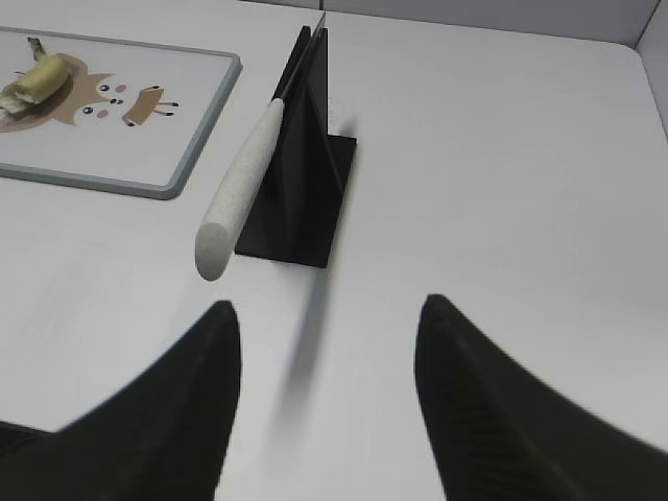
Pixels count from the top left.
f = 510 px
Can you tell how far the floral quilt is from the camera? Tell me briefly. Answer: I can't see the floral quilt here.
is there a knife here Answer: Yes
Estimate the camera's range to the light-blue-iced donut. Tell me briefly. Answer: This photo doesn't show any light-blue-iced donut.
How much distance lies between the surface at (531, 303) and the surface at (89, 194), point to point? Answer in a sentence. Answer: A straight line from the surface at (531, 303) to the surface at (89, 194) would be 38.9 centimetres long.
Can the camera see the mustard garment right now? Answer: No
